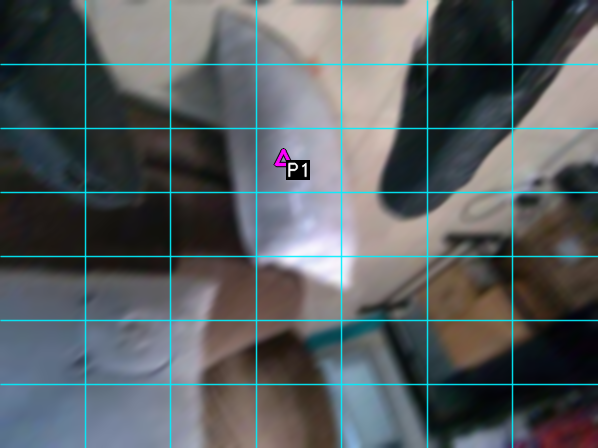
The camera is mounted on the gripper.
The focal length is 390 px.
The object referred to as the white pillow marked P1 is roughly 39cm long.
